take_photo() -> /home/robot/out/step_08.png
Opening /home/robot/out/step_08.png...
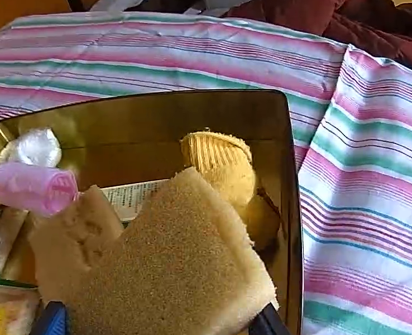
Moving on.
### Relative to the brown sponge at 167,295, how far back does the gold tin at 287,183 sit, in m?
0.118 metres

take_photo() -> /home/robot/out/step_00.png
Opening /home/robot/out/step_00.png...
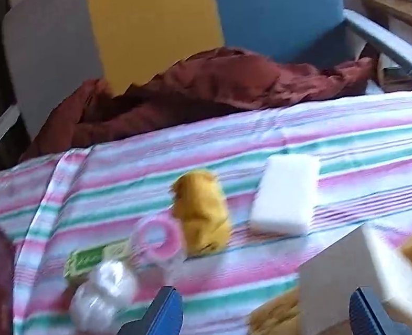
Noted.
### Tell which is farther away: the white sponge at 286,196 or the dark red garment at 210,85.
the dark red garment

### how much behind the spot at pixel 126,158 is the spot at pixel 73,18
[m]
0.435 metres

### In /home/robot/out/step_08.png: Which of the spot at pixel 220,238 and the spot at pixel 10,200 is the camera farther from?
the spot at pixel 10,200

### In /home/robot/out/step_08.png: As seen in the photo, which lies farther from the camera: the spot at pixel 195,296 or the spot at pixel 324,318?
the spot at pixel 324,318

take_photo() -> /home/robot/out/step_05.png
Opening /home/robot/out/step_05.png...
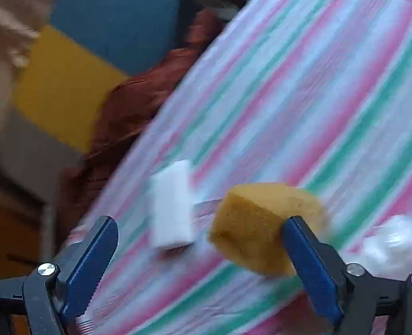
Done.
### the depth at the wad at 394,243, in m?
0.091 metres

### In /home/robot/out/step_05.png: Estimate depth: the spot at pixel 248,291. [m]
0.186 metres

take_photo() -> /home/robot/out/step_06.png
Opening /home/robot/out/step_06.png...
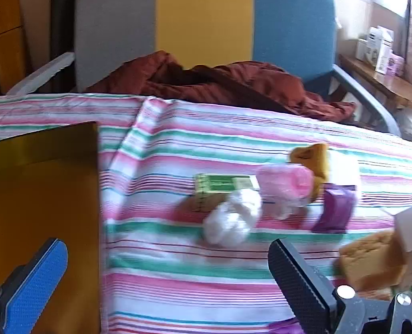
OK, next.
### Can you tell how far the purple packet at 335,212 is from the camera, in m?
0.255 metres

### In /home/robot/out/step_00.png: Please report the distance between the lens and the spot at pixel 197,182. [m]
0.265 metres

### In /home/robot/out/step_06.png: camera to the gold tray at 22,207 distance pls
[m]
0.243 metres

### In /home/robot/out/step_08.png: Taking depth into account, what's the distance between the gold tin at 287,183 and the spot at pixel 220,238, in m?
0.124 metres

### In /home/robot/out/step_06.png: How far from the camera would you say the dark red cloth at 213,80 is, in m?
0.575 metres

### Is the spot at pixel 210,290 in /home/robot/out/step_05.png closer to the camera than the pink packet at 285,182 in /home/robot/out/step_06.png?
yes

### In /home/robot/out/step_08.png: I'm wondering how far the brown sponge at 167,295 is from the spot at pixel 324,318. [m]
0.141 metres

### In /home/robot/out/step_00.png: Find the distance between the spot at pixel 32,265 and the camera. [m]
0.351 metres

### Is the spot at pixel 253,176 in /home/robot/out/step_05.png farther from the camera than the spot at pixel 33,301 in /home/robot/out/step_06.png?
yes

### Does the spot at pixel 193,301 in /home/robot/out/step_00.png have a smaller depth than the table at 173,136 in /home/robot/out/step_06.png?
yes

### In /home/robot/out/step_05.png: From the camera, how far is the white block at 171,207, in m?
0.270 metres

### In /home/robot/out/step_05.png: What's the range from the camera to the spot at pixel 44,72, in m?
0.751 metres

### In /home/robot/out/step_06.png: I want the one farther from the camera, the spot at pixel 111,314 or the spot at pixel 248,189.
the spot at pixel 248,189

